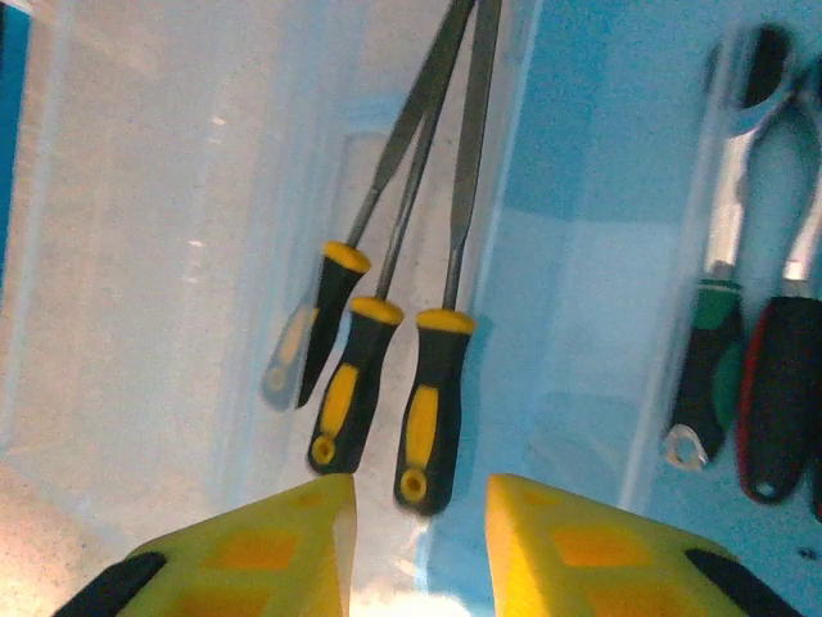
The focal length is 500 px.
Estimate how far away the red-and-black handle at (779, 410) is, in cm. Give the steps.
Actual span ≈ 6.5 cm
Edge pixels: (779, 297), (779, 501)
Span in pixels = 501 - 297 = 204 px
Distance = focal length × actual span / span in pixels = 500 × 6.5 / 204 = 15.9 cm
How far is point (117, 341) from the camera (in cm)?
37.3
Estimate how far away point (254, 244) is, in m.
0.303
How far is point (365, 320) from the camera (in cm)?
15.6
